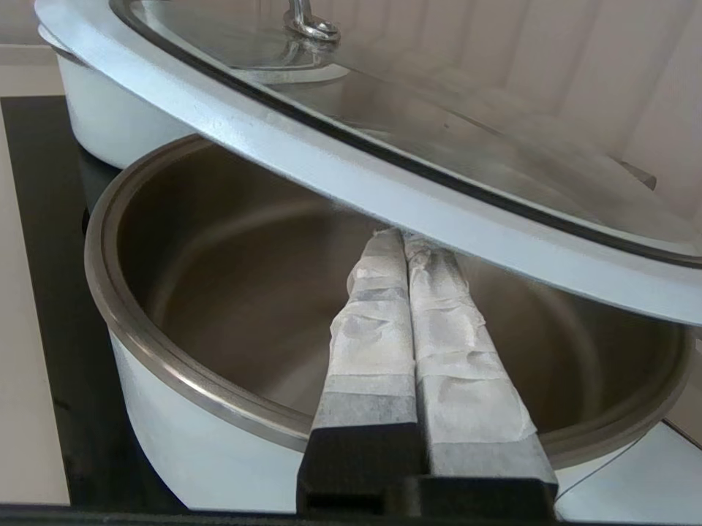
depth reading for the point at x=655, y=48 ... 358 mm
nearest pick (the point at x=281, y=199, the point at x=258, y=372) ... the point at x=258, y=372
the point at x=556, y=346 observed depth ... 270 mm
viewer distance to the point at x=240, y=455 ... 165 mm
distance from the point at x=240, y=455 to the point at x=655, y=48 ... 412 mm
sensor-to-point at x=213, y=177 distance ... 344 mm
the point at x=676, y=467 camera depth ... 178 mm
